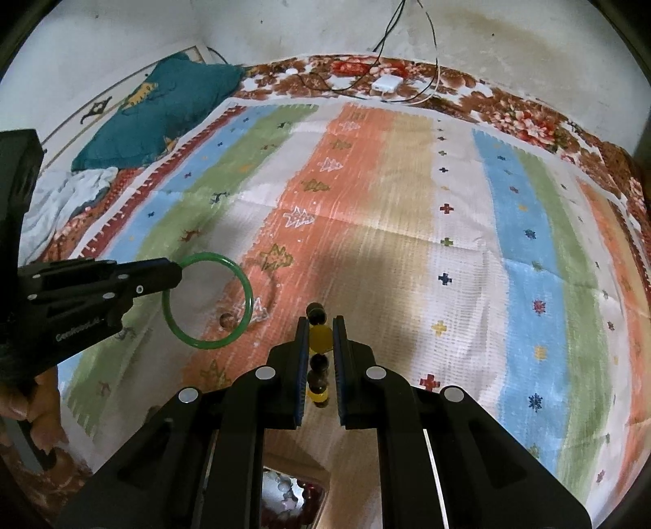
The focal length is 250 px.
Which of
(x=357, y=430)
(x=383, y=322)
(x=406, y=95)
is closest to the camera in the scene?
(x=357, y=430)

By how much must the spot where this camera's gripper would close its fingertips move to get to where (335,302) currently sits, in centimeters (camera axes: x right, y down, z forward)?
(1.0, 0.0, 12.2)

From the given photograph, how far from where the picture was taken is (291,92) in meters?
0.625

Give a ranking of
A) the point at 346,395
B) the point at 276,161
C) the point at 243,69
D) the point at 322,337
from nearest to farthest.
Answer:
the point at 346,395, the point at 322,337, the point at 276,161, the point at 243,69

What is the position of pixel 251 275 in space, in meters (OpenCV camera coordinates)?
(-0.083, 0.010, 0.276)

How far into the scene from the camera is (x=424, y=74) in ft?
1.981

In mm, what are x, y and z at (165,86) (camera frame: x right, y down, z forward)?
(-547, -623, 560)

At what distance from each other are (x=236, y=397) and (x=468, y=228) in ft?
1.079

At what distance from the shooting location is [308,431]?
18.0 cm

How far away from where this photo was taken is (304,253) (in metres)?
0.288

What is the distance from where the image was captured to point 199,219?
336 millimetres

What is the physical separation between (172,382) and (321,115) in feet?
1.880

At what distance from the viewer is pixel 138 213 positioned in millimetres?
368

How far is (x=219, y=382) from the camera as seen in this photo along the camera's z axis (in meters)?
0.207

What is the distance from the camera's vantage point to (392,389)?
0.070 metres

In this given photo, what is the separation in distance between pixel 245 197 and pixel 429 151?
0.338 metres

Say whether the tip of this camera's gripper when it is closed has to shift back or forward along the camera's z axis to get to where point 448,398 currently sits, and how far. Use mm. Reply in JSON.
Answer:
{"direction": "back", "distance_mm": 66}

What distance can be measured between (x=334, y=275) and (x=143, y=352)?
240mm

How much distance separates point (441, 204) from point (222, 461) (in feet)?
1.194

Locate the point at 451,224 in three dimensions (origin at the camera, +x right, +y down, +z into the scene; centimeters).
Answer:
(16.9, -5.5, 29.8)

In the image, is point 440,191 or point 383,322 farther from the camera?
point 440,191

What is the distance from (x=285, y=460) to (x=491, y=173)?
1.713 feet

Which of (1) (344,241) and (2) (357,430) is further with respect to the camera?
(1) (344,241)

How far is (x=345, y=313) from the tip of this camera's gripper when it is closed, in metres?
0.117

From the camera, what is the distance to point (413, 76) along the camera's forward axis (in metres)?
0.618

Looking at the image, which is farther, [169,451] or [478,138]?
[478,138]

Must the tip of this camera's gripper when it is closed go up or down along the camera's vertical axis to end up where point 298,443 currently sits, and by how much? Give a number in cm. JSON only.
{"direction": "down", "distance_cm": 11.4}
